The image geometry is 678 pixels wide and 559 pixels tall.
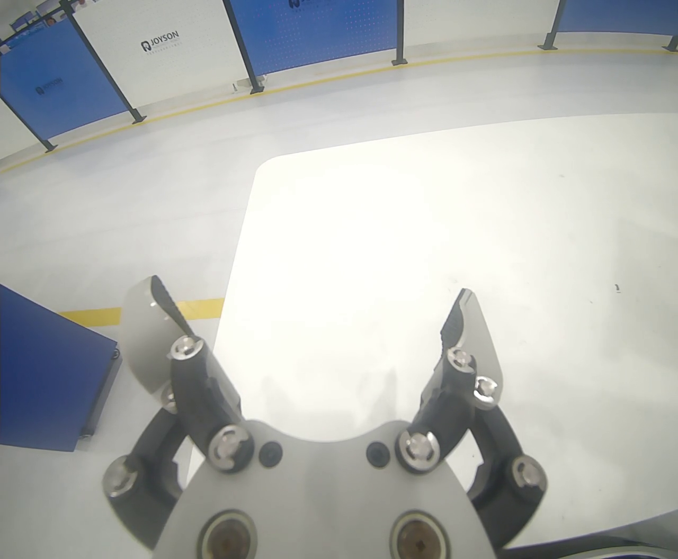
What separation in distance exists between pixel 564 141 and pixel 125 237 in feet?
6.881

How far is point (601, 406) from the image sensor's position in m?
0.212

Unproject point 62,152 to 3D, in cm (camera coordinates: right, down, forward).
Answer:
(-320.6, -153.0, 277.9)

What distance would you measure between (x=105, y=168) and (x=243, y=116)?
4.505 ft

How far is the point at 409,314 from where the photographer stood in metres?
0.294

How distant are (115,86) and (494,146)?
3.835 meters

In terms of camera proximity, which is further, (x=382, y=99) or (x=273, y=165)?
(x=382, y=99)

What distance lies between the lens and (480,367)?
9.0 cm

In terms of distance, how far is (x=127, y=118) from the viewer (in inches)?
111.28

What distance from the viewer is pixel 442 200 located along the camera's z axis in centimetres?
38.9

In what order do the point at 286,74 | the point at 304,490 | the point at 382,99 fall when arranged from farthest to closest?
the point at 286,74, the point at 382,99, the point at 304,490

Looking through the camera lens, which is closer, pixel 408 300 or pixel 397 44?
pixel 408 300

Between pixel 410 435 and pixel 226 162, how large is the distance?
220.0 centimetres

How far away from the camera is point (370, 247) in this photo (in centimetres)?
35.9

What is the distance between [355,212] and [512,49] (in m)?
3.369

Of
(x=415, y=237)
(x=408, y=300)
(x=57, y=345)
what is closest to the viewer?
(x=408, y=300)

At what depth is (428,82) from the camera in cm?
211.3

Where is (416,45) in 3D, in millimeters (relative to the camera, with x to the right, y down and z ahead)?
(840, -2274, 2328)

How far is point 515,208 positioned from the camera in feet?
1.175

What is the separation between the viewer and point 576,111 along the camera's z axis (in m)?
1.580

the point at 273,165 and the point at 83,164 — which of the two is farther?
the point at 83,164

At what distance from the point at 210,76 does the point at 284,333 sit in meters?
3.393

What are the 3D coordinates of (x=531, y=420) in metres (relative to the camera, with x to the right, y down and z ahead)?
(0.182, 0.128, 0.218)
